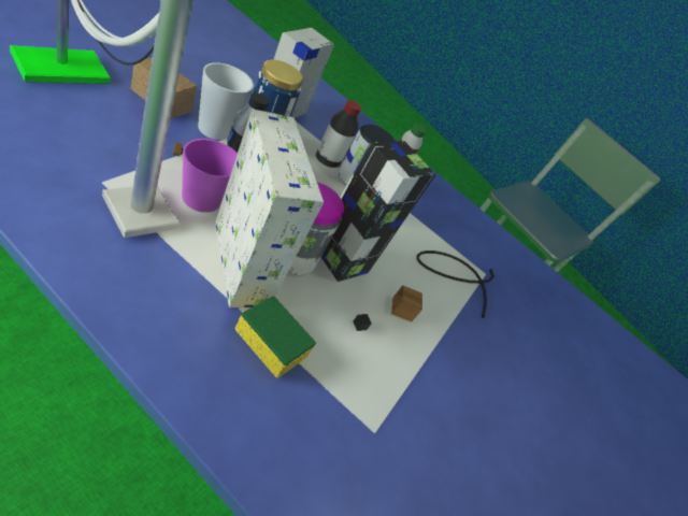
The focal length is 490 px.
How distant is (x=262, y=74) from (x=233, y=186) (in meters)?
0.256

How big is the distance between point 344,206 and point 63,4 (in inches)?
21.09

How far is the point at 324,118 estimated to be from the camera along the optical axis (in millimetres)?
1086

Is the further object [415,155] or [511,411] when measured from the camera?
[511,411]

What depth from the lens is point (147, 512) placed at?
50.17 inches

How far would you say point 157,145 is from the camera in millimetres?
601

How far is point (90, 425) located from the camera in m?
1.355

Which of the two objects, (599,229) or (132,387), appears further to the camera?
(599,229)

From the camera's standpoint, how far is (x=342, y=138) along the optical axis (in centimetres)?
91.8

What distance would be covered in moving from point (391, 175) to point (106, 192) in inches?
15.47

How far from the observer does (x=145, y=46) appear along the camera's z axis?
98.5 centimetres

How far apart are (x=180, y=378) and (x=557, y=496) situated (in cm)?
52.7

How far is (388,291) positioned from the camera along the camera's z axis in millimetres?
798

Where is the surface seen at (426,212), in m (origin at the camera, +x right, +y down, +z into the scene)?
(0.169, -0.094, 1.004)

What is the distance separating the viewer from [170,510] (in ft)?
4.259

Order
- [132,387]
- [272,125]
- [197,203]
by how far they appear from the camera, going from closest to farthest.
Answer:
[132,387] → [272,125] → [197,203]

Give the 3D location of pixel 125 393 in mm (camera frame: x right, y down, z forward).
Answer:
(-648, 403, 1447)

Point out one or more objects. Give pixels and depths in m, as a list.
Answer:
- cup (201, 184): 0.696 m
- bottle (339, 135): 0.916 m
- sponge (274, 335): 0.605 m
